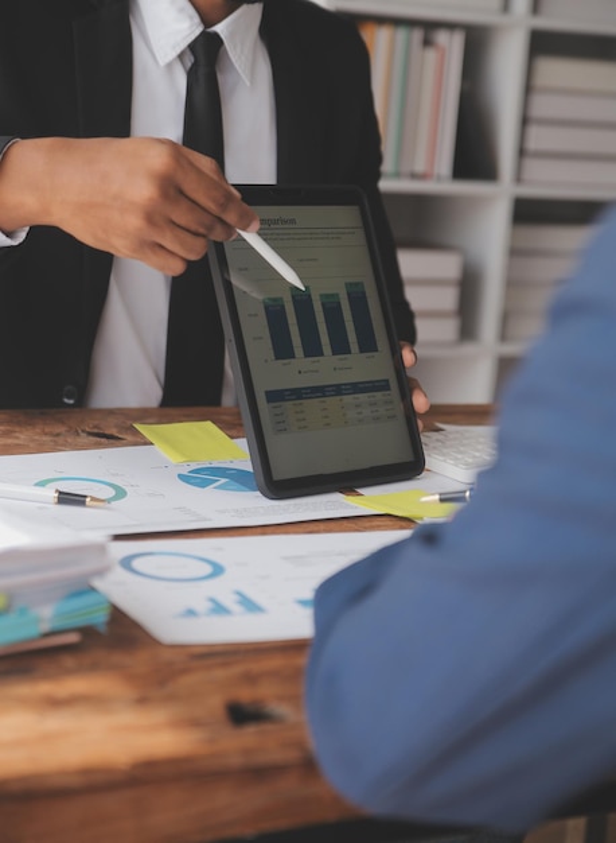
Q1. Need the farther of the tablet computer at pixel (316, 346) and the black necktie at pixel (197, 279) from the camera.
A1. The black necktie is further away.

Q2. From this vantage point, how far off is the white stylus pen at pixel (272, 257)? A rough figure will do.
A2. The depth is 1.3 metres.

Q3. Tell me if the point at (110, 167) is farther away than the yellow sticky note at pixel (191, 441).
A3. No.

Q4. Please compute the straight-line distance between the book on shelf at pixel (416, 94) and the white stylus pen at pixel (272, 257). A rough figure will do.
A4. It comes to 1.2 metres.

